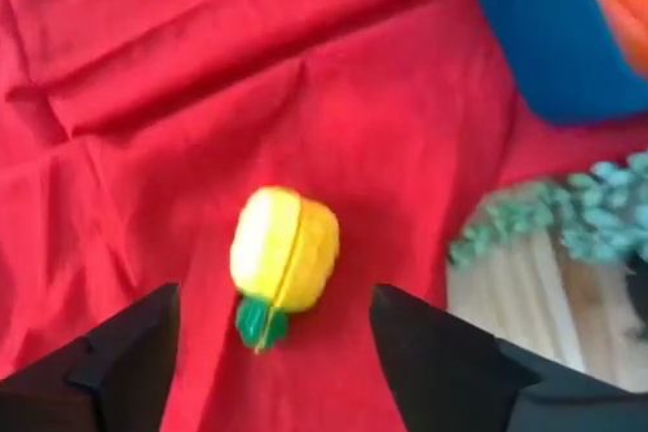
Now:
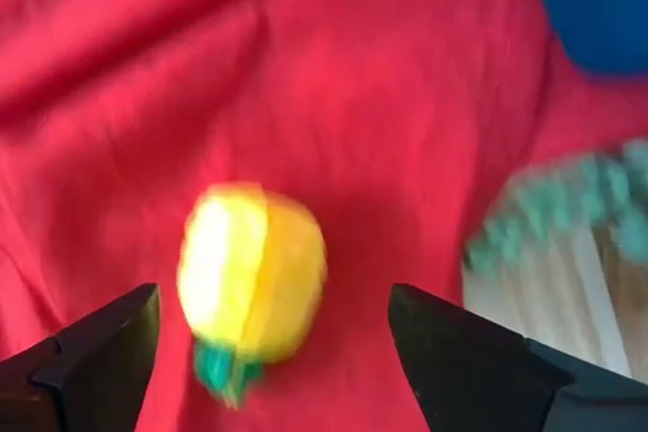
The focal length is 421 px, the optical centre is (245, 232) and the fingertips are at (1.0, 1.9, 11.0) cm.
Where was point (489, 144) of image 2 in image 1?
[466, 169]
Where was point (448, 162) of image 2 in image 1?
[434, 179]
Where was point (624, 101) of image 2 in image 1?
[568, 145]
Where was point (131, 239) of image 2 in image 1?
[195, 221]
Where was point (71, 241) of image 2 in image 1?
[150, 221]
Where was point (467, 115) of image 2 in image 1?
[450, 147]
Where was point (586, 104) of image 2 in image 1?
[540, 145]
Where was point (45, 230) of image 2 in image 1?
[131, 212]
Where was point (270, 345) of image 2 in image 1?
[295, 303]
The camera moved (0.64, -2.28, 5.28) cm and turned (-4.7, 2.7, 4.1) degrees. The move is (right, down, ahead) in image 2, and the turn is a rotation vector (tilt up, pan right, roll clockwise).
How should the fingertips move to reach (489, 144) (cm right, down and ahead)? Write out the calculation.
Same point in image 1: (466, 169)
Lens distortion: small
Corrected for the turn = (466, 169) rotated by (4.7, -2.7, -4.1) degrees = (439, 120)
Shift in x = 439 - 489 = -50 px
Pixels from centre = 439 - 245 = 194 px
Depth = (focal length * move right - pixels from centre * move ahead) / shift = (421 * 0.64 - 194 * 5.28) / (-50) = (269.44 - 1024.32) / (-50) = -754.88 / (-50) = 15.1 cm
Right of the camera = (x - centre x) * depth / focal length = (489 - 245) * 15.1 / 421 = 8.8 cm
Down from the camera = (y - centre y) * depth / focal length = (144 - 232) * 15.1 / 421 = -3.2 cm
Offset = (right, down, depth) - fingertips = (8.8, -3.2, 15.1) - (1.0, 1.9, 11.0) = (7.8, -5.1, 4.1) cm
If I closed now, would that point be between the fingertips? no
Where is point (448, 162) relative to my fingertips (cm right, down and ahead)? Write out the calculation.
Same point in image 1: (434, 179)
Lens distortion: small
Corrected for the turn = (434, 179) rotated by (4.7, -2.7, -4.1) degrees = (408, 132)
Shift in x = 408 - 448 = -40 px
Pixels from centre = 408 - 245 = 163 px
Depth = (focal length * move right - pixels from centre * move ahead) / shift = (421 * 0.64 - 163 * 5.28) / (-40) = (269.44 - 860.64) / (-40) = -591.2 / (-40) = 14.8 cm
Right of the camera = (x - centre x) * depth / focal length = (448 - 245) * 14.8 / 421 = 7.1 cm
Down from the camera = (y - centre y) * depth / focal length = (162 - 232) * 14.8 / 421 = -2.5 cm
Offset = (right, down, depth) - fingertips = (7.1, -2.5, 14.8) - (1.0, 1.9, 11.0) = (6.1, -4.4, 3.8) cm
If I closed now, would that point be between the fingertips? no
